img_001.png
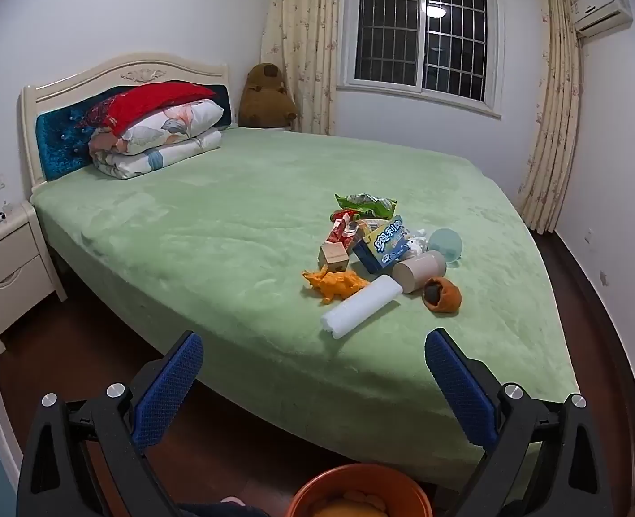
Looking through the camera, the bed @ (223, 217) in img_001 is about 23.5 inches away.
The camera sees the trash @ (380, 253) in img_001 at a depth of 15.6 inches.
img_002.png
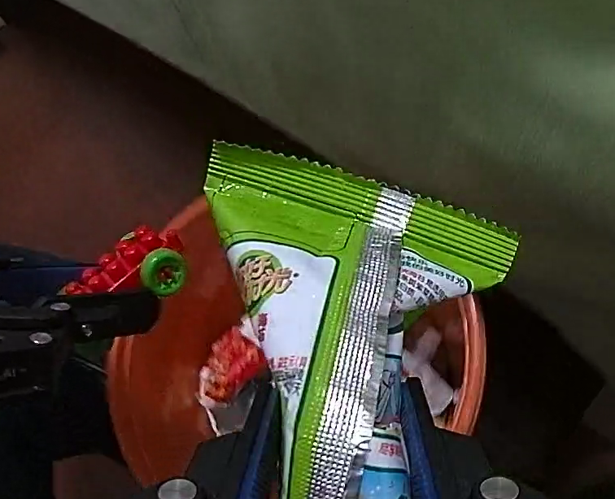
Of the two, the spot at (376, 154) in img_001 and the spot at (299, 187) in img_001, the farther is the spot at (376, 154) in img_001.
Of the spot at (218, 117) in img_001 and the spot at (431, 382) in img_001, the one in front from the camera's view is the spot at (431, 382) in img_001.
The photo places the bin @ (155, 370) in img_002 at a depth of 13.7 inches.
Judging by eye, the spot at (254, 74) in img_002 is 12.6 inches from the camera.
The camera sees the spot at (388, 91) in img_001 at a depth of 82.9 inches.
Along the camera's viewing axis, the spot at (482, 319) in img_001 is 13.2 inches out.
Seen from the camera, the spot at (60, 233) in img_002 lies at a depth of 31.0 inches.
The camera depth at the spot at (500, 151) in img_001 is 74.2 inches.
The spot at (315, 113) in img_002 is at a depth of 11.6 inches.
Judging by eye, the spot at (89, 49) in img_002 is 39.3 inches from the camera.
